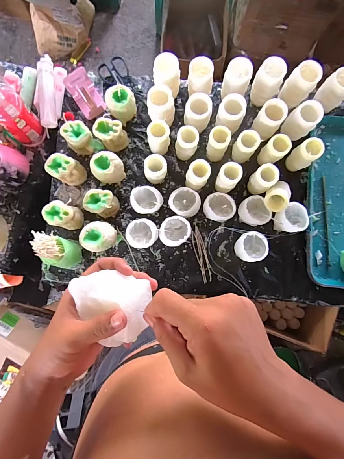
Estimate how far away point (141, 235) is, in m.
0.623
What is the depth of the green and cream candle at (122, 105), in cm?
69.1
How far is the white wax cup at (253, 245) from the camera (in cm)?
64.7
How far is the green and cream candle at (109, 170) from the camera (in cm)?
67.4
